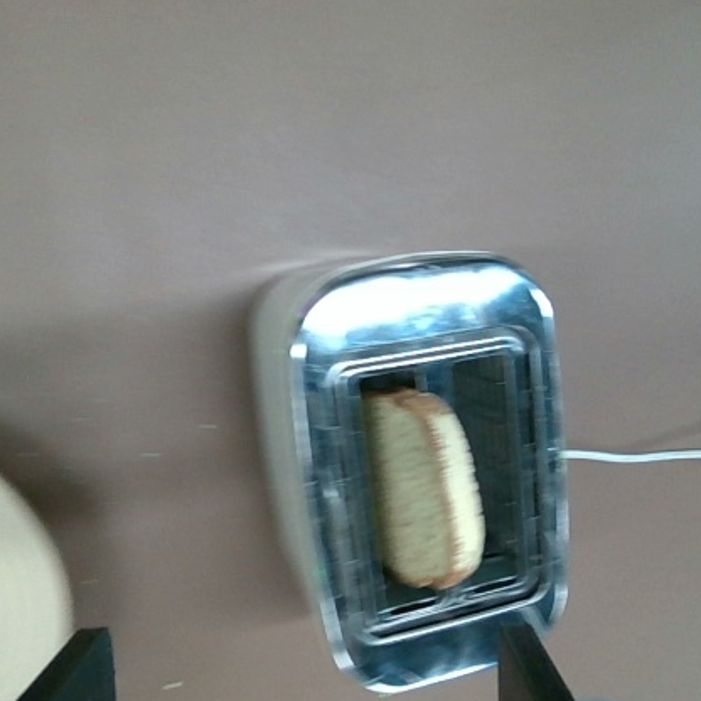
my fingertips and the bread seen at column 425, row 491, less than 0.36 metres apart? yes
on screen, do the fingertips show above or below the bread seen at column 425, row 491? below
